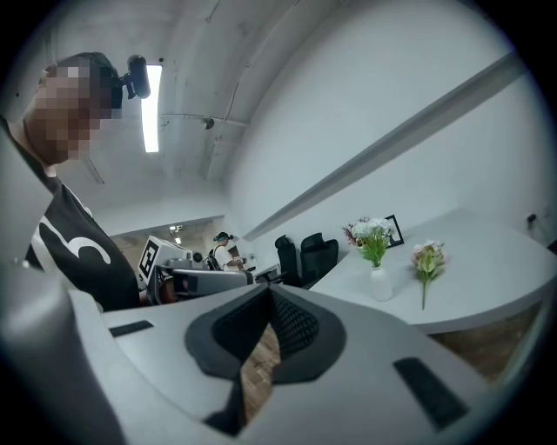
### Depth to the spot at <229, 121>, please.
About 167.2cm from the camera.

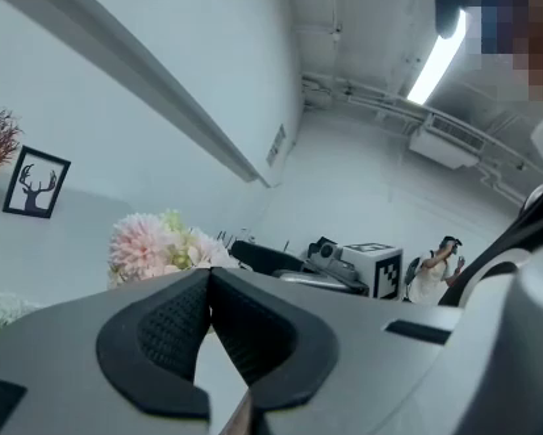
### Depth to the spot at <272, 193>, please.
About 327.7cm from the camera.

